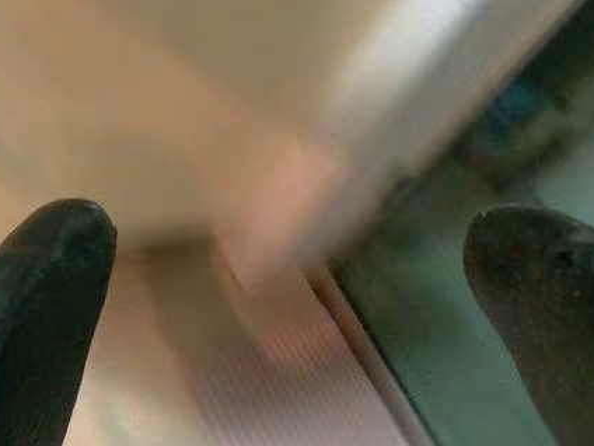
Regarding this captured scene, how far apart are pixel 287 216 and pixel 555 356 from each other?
770 millimetres

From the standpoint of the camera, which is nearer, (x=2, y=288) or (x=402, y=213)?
(x=2, y=288)

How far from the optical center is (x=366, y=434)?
34.21 inches

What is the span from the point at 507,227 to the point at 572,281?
0.016m

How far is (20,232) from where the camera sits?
0.268ft

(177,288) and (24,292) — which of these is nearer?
(24,292)

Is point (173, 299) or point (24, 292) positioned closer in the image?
point (24, 292)

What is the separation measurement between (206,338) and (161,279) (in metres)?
0.110

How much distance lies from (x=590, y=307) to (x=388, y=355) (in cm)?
92.6

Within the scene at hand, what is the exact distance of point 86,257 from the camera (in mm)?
83

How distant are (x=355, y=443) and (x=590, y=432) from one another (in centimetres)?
83.1

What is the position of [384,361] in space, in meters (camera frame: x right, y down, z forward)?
(0.139, 0.220, 0.942)

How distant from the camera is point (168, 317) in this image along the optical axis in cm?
83.1

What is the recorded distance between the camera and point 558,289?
81mm

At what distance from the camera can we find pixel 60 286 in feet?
0.238

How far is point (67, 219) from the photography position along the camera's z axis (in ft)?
0.278

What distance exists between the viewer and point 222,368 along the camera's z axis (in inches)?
32.77

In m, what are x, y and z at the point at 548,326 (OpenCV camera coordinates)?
(0.036, 0.014, 0.084)

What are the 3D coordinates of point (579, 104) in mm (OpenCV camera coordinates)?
(415, -176, 858)

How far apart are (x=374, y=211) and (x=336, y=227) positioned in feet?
0.200

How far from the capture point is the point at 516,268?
90mm
